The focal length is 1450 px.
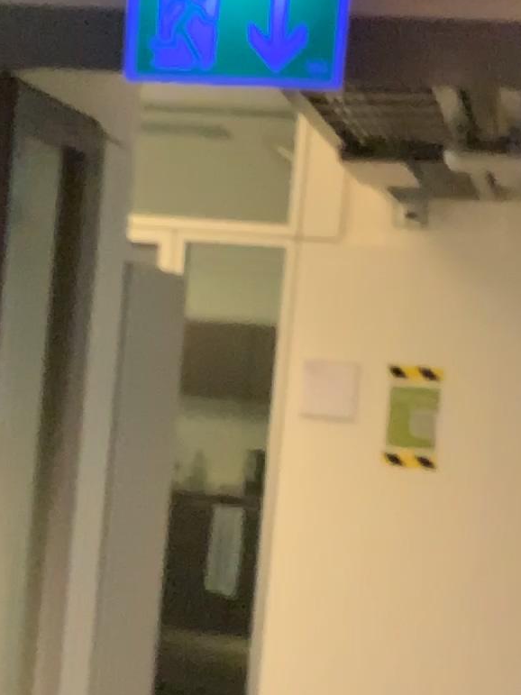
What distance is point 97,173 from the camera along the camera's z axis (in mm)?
3120

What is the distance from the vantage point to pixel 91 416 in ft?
10.5

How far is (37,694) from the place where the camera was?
8.75ft

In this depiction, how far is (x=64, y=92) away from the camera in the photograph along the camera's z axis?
291 centimetres

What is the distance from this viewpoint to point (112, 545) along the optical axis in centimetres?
354
